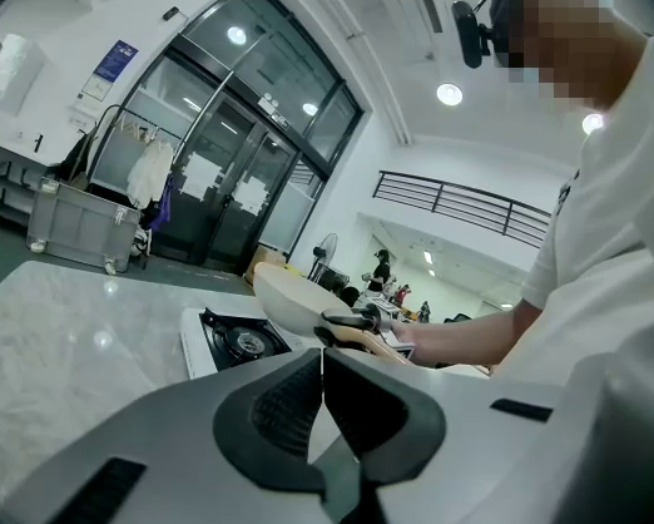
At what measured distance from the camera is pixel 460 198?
3.21 metres

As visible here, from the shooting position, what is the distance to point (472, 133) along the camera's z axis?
286.1 centimetres

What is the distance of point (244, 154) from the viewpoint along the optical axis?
8.716ft

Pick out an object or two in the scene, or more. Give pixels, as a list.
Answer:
- stove [236, 341]
- pan [291, 298]

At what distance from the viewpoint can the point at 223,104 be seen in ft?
6.94

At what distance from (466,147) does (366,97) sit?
93.87 inches

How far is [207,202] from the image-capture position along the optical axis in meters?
2.57

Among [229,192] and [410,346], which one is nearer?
[410,346]

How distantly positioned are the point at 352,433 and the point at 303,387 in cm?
3.5

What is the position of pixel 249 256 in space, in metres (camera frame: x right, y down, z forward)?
(-1.383, -0.102, 3.262)

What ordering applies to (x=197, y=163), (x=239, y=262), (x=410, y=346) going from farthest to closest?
(x=239, y=262) > (x=197, y=163) > (x=410, y=346)

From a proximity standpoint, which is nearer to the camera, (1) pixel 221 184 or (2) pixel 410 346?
(2) pixel 410 346

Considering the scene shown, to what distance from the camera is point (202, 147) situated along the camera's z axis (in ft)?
7.25

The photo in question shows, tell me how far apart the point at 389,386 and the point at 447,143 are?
16.768ft

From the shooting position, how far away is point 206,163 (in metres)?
2.34

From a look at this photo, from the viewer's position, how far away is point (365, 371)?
0.08 m

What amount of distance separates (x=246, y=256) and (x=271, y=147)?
195.1cm

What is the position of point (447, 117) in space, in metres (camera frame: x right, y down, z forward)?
(2.423, -2.900, 2.885)
